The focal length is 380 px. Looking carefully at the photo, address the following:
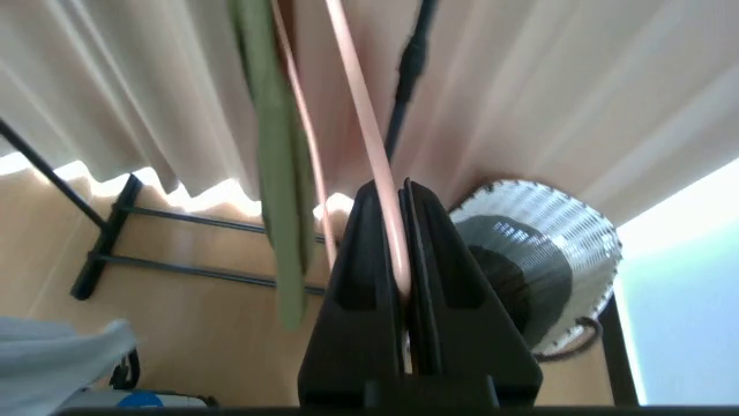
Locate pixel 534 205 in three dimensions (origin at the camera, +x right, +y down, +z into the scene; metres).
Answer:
(0.390, -0.012, 0.889)

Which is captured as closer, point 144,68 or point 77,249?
point 144,68

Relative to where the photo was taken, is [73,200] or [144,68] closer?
[144,68]

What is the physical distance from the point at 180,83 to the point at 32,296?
70.6 centimetres

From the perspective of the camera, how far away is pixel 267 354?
0.974 m

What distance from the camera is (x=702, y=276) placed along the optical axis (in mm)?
836

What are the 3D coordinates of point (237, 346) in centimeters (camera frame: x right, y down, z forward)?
(-34.0, 35.3, 97.5)

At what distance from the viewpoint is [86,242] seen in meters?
1.037

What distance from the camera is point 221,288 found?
40.54 inches

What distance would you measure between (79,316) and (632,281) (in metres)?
1.460

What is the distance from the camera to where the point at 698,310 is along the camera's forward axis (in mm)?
842

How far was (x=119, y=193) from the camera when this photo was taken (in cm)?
110.1

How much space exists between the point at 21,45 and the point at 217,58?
33.7 centimetres

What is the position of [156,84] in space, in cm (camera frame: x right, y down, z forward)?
(-44.2, -26.0, 77.9)

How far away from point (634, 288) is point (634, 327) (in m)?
0.103

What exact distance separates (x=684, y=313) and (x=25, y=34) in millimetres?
1441

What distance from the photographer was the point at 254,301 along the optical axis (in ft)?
3.362

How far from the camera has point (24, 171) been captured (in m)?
1.093

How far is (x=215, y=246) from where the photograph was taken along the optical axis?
1072 mm

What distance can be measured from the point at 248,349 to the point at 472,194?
70.0 cm
